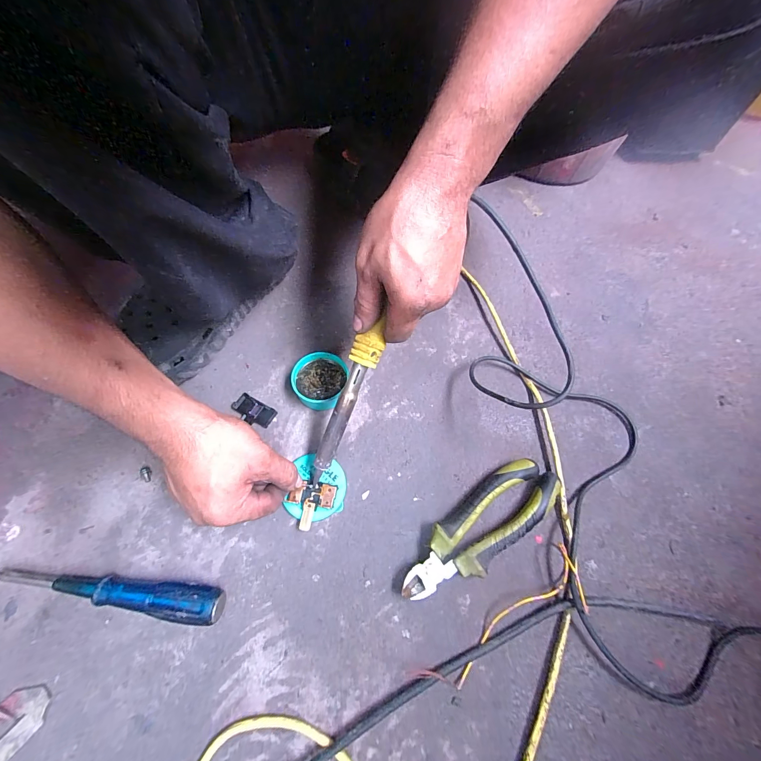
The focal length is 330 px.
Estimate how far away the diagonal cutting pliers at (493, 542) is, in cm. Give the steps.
Edges: (405, 599), (538, 466)
Actual span across the view: about 17.8 cm
Span in the image = sqrt((538 - 405)^2 + (599 - 466)^2) = 188 px
Depth = focal length * actual span / span in the image = 330 * 17.8 / 188 = 31.2 cm
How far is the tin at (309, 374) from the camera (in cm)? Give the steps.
Edges: (319, 351), (319, 411)
Actual span across the view: about 6.7 cm
Span in the image = 411 - 351 = 60 px
Depth = focal length * actual span / span in the image = 330 * 6.7 / 60 = 36.9 cm
